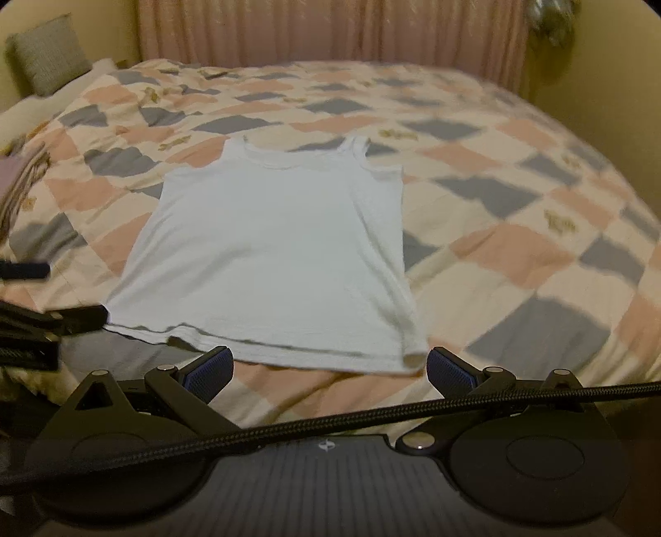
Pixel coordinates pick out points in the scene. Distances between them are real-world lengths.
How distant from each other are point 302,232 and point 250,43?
75.84 inches

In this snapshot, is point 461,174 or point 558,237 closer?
point 558,237

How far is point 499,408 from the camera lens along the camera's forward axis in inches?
2.54

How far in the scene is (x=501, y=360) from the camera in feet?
0.829

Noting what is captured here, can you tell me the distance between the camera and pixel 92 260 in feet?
1.060

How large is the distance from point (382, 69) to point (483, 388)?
143.7 cm

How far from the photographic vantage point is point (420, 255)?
0.345 m

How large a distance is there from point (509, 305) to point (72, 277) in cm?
54.4

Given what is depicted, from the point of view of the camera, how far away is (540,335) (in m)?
0.270

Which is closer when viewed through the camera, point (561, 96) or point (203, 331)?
point (203, 331)

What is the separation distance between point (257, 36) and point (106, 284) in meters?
1.961

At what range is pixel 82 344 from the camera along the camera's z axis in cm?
25.4

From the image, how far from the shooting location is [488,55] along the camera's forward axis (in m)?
1.515

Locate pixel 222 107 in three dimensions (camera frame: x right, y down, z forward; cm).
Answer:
(-30.0, -49.0, 73.7)

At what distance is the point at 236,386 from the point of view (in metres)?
0.250

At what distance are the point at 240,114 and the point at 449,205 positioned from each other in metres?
0.582

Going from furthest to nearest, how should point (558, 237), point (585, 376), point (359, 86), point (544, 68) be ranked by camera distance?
point (544, 68) > point (359, 86) > point (558, 237) > point (585, 376)

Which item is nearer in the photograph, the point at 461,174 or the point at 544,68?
the point at 461,174

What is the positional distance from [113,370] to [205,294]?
13.0cm

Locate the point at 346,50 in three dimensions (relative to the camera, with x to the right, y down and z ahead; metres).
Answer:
(0.115, -1.465, 1.565)

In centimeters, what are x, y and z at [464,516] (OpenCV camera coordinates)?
(2.2, 3.8, 3.5)

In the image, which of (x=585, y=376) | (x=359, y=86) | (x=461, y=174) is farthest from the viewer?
(x=359, y=86)

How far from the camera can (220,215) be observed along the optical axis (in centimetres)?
37.7
